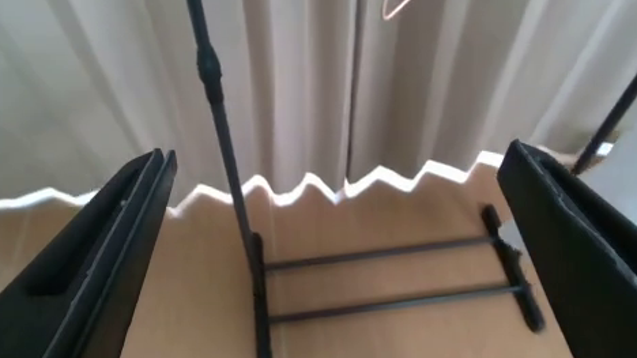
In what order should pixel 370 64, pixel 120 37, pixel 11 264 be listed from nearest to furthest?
1. pixel 120 37
2. pixel 370 64
3. pixel 11 264

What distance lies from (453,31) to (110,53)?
2.703 feet

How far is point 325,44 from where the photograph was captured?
3.492ft

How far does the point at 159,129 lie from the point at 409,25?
2.306 feet

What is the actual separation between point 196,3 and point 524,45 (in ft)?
3.049

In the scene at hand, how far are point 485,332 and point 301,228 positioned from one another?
0.611 metres

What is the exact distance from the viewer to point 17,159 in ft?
4.210

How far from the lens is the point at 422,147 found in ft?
4.692

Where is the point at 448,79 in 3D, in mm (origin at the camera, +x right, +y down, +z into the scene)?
(361, -278, 1252)

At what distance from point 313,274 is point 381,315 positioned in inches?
8.99

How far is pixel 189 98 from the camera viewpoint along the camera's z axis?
1121 millimetres

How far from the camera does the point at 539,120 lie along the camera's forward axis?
140.3cm

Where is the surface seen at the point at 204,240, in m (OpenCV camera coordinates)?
(-0.365, 0.196, 1.403)

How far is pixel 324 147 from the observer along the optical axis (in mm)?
1349

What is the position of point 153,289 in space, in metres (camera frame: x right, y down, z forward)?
(-0.494, 0.329, 1.300)

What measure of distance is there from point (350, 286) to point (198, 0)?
0.958 metres

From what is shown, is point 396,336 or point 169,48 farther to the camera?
point 396,336

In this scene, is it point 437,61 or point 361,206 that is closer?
point 437,61

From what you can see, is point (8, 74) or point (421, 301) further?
point (421, 301)

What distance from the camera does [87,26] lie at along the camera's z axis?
0.924 metres

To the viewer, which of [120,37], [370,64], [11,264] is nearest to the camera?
[120,37]

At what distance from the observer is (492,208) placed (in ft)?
4.705

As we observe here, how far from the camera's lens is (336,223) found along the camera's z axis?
1.436 meters
